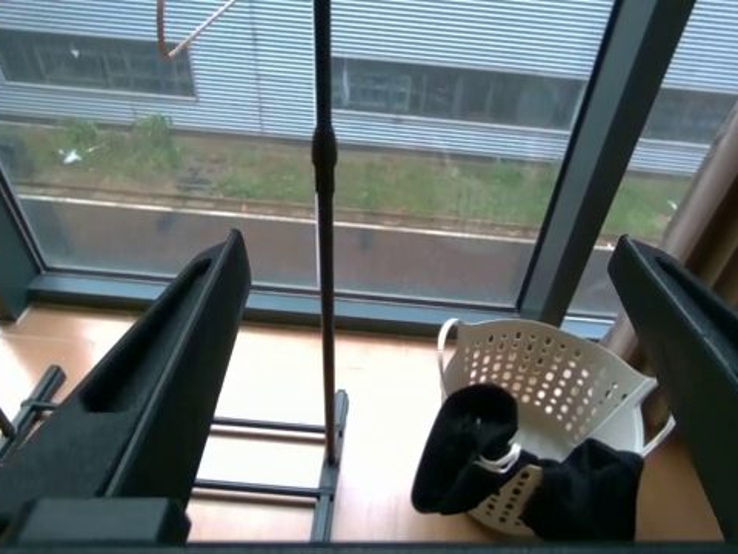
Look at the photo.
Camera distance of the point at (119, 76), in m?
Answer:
1.15
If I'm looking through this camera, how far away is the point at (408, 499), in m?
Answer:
1.16
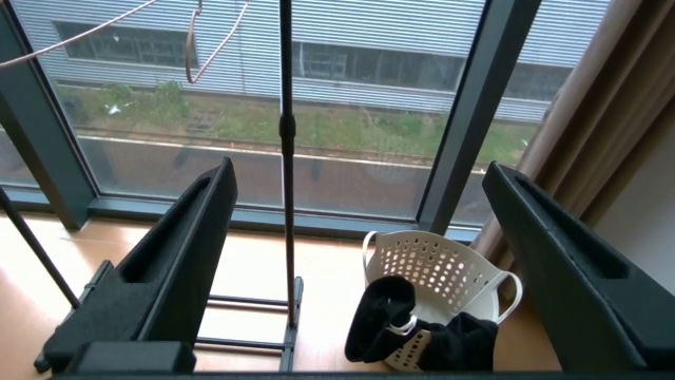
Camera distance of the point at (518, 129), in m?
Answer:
1.23
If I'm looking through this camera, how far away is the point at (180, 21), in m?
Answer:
1.05
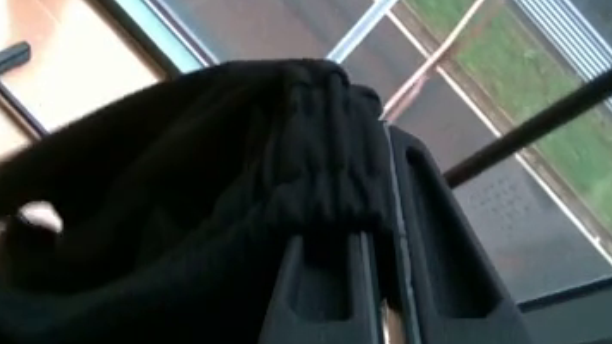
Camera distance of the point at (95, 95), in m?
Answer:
1.35
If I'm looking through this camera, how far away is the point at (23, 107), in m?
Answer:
1.26
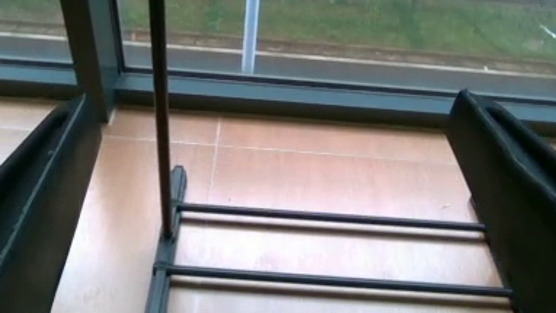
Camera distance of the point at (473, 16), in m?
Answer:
1.26
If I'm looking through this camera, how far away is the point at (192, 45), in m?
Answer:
1.30
